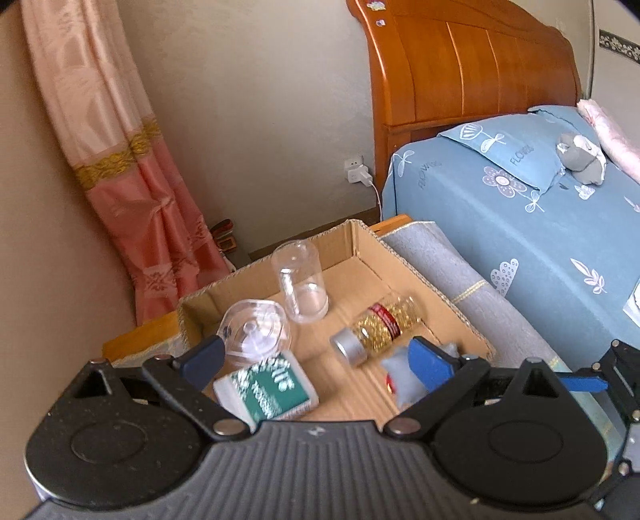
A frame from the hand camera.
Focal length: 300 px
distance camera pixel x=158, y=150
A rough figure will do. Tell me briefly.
24 inches or so.
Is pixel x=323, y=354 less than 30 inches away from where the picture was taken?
yes
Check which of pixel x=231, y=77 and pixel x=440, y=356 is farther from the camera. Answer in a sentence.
That's pixel x=231, y=77.
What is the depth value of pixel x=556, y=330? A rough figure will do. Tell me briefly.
Roughly 20 inches from the viewpoint.
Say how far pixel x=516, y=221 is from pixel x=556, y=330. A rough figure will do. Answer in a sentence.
That's roughly 11 inches.
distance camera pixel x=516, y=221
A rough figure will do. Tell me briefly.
Roughly 24 inches.
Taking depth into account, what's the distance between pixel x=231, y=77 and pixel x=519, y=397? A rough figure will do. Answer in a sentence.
My estimate is 39 inches.
